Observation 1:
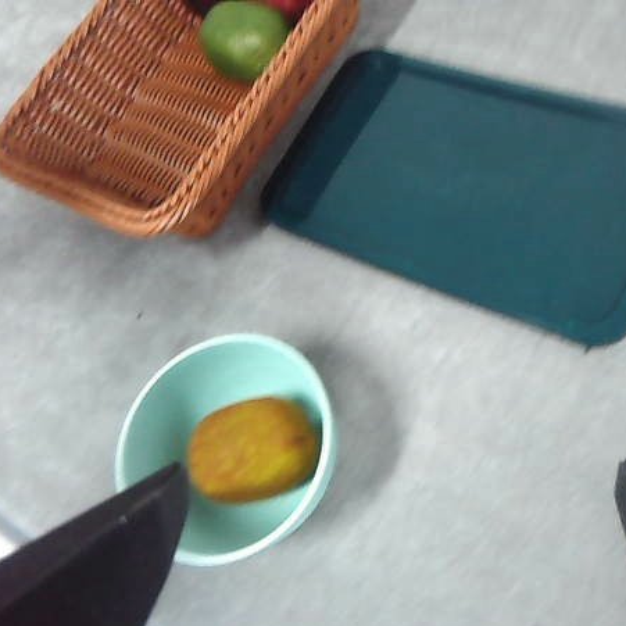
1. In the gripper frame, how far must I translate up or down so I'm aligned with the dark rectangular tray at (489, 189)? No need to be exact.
Up by 1 cm.
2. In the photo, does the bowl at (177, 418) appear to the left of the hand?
Yes.
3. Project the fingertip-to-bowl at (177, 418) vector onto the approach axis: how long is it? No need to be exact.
About 22 cm.
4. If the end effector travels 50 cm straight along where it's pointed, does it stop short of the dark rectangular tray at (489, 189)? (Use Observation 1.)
No.
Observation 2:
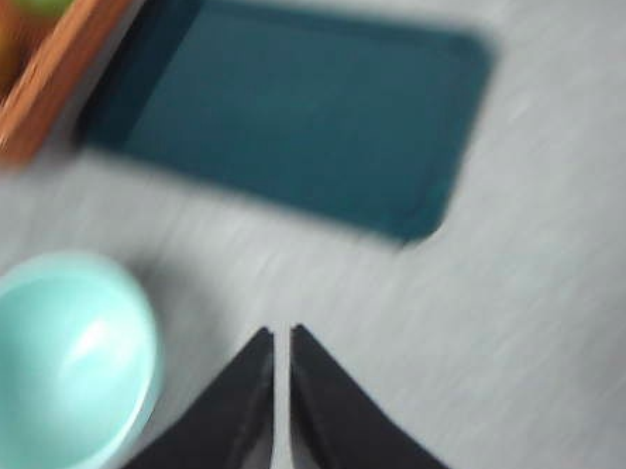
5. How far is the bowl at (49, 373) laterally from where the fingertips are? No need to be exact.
Left by 14 cm.
